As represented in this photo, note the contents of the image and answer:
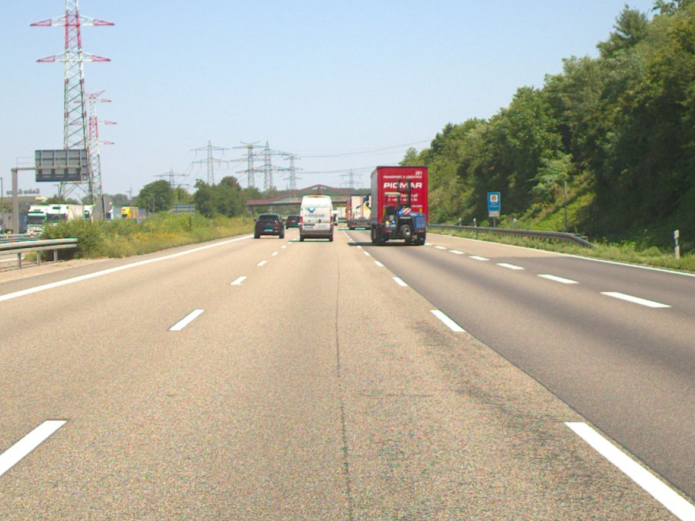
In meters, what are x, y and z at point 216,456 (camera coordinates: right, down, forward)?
(-0.85, 1.26, 13.14)

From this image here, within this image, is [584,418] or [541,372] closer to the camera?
[584,418]

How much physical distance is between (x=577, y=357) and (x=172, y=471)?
10770 millimetres

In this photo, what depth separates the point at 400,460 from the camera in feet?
42.7

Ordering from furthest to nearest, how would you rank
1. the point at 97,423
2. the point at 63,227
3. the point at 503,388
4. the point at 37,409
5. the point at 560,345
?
the point at 63,227 → the point at 560,345 → the point at 503,388 → the point at 37,409 → the point at 97,423

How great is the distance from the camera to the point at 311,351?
23.2 m

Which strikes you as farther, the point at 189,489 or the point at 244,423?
the point at 244,423

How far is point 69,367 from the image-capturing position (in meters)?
20.4

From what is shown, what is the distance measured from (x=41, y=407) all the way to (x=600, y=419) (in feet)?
14.7

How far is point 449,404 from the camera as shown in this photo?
16915mm

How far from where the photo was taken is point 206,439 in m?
14.2

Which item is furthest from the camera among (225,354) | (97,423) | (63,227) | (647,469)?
(63,227)

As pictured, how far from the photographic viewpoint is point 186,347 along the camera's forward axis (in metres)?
24.0

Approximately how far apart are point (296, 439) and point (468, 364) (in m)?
6.93

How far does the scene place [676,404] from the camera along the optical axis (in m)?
16.4

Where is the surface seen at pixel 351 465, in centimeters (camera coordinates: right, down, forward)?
(2, 126, 1262)

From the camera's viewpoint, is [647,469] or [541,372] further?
[541,372]

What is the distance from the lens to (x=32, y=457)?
1308 centimetres

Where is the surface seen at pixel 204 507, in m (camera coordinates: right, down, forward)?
(-0.76, 1.31, 10.87)

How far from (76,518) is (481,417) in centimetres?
595

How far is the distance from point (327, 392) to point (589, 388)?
241 centimetres

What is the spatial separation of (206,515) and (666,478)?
10.2 ft

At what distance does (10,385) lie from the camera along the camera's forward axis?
18.7 metres
